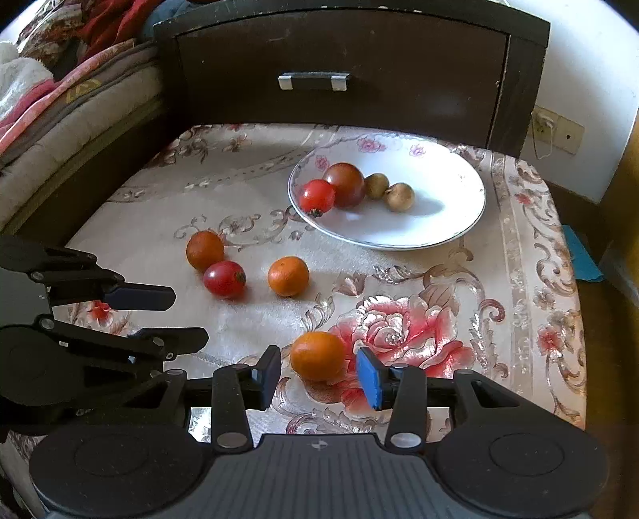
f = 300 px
- distance from camera to the white flowered plate at (443, 188)?
- 0.271 m
- Depth of the metal handle at (314, 81) minus depth of point (514, 329)?
- 0.119 m
- What is the distance between the camera and point (200, 56)?
- 0.321 m
- quick q: point (339, 488) under 0.023 m from the cam?
- no
- Point (335, 70) and the white flowered plate at (443, 188): distance?
- 0.199 m
- What distance separates point (335, 70) from the camera?
- 0.298 m
- Range to point (448, 225)?
- 0.233 m
- Please report the distance between the lens and point (366, 453).
- 0.053 m
